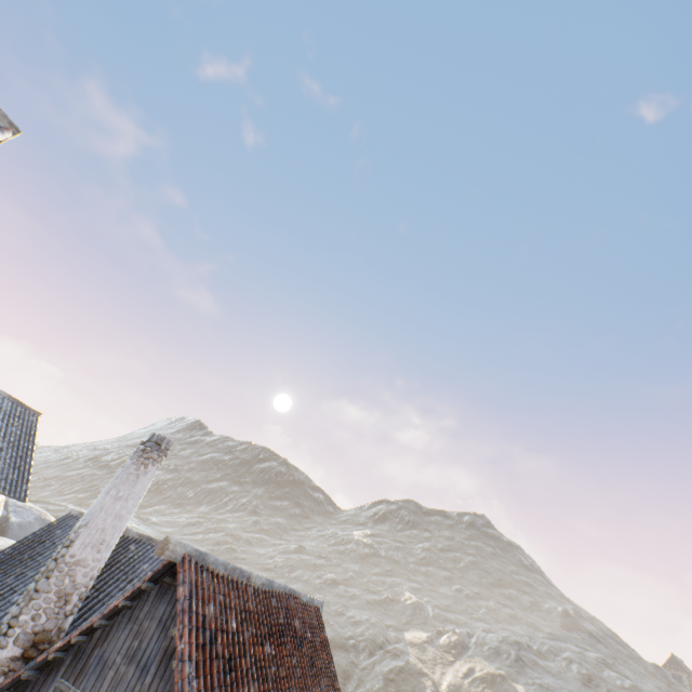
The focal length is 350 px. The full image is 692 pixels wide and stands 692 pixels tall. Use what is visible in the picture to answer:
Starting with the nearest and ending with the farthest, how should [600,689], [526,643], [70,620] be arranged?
[70,620], [600,689], [526,643]

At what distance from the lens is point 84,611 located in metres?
8.04

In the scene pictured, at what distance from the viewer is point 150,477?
27.9 feet

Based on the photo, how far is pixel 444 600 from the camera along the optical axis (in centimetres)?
6203

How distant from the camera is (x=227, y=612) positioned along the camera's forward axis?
274 inches

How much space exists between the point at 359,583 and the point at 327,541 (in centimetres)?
1901

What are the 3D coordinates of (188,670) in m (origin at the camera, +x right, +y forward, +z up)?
(-2.48, 5.46, -5.13)

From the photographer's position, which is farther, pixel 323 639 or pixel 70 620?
pixel 323 639

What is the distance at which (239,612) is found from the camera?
7395 millimetres

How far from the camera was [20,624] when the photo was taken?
6.35m

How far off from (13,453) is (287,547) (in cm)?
6650

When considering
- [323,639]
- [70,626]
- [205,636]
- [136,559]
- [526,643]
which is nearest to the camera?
[205,636]

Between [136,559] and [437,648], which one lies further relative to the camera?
[437,648]

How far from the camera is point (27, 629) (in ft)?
20.8

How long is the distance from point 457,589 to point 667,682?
5185 cm

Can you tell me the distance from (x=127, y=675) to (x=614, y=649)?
98.2 meters

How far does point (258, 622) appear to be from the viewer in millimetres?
7898

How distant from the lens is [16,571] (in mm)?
9273

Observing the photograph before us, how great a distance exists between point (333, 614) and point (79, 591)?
5005cm

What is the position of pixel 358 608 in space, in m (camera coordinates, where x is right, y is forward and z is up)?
(1.81, 50.28, -38.10)

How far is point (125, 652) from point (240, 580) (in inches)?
97.2

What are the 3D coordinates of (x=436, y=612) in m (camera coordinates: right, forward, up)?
(14.26, 54.66, -42.10)

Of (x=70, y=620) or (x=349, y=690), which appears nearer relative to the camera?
(x=70, y=620)
